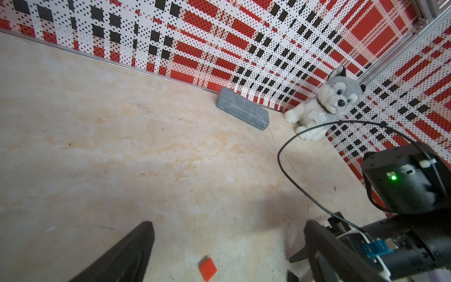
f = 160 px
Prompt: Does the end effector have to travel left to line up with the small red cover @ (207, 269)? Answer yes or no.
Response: Yes

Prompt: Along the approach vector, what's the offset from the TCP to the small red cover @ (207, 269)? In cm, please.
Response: Roughly 4.7 cm

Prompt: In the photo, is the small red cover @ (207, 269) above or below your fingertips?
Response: Below

